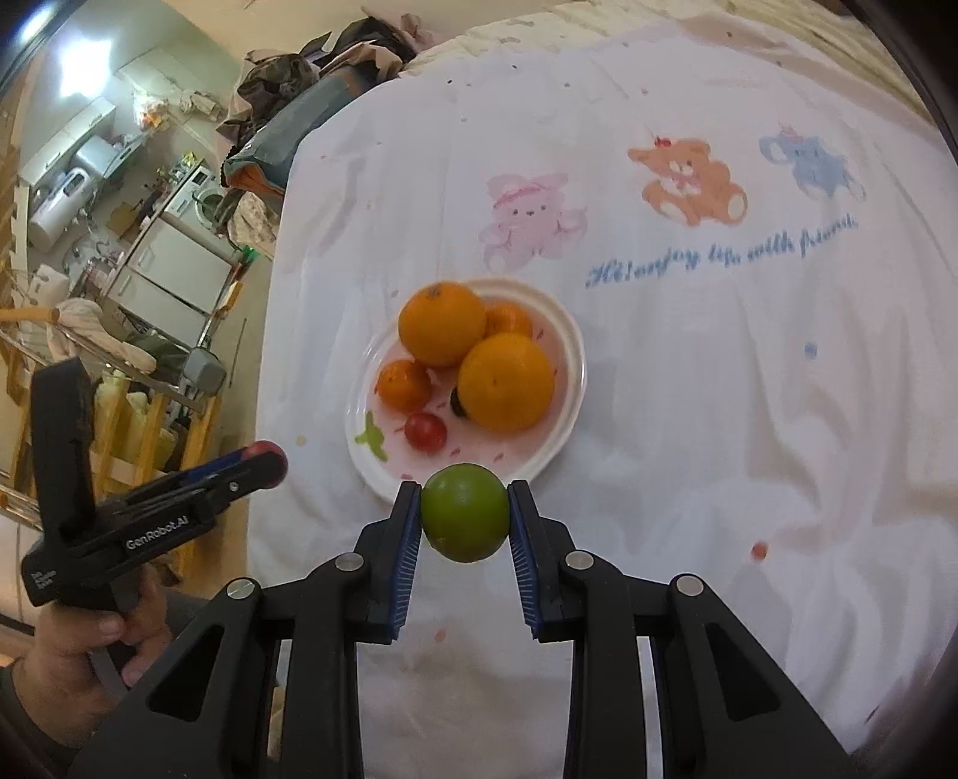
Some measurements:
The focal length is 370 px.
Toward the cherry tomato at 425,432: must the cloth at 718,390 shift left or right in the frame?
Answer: Left
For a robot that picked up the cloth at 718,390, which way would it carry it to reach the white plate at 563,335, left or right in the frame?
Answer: Left
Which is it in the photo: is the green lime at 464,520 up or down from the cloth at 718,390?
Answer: Down
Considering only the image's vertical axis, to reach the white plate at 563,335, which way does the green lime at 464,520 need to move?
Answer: Up
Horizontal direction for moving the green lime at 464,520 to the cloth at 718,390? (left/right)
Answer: Right
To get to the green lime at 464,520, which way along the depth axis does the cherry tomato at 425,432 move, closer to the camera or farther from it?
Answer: Closer
